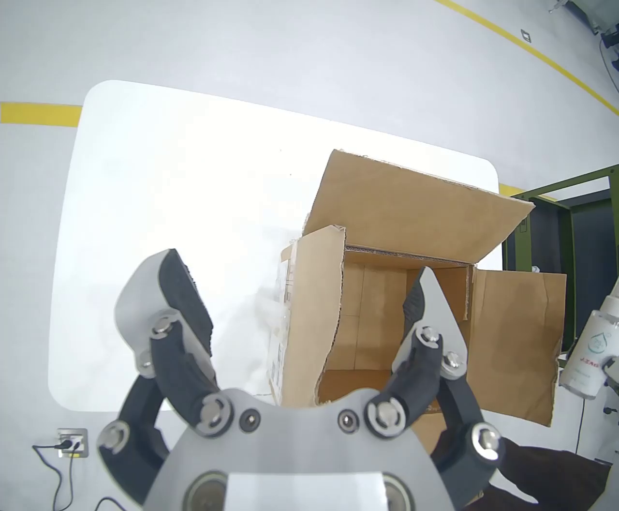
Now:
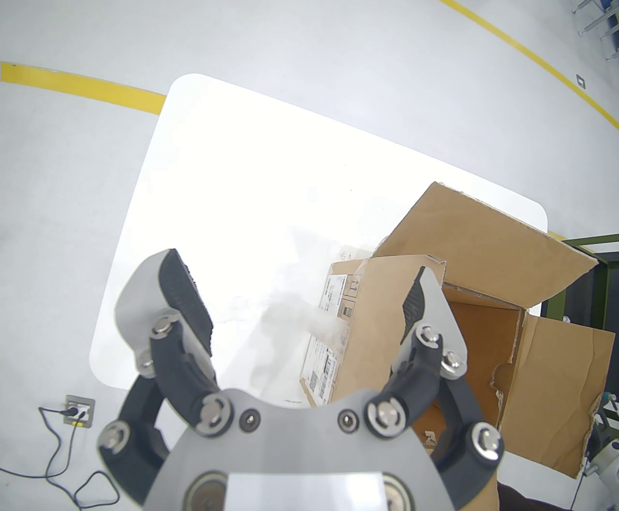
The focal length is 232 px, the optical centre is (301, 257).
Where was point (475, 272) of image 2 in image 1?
[408, 236]
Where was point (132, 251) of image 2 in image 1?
[71, 272]
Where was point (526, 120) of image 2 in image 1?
[476, 82]
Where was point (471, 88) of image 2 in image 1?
[417, 58]
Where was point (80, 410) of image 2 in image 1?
[74, 441]
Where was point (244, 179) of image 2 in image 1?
[177, 180]
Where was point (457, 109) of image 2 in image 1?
[406, 81]
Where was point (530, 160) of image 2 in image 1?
[485, 122]
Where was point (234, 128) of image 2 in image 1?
[158, 129]
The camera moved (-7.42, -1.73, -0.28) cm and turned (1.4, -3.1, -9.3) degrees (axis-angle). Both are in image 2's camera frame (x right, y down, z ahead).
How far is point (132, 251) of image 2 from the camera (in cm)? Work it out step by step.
In image 1: (71, 272)
Lens distortion: too large to triangulate
Depth ≈ 39.0 cm
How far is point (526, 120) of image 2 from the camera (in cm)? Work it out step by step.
In image 1: (476, 82)
Lens distortion: too large to triangulate
Depth ≈ 148.4 cm
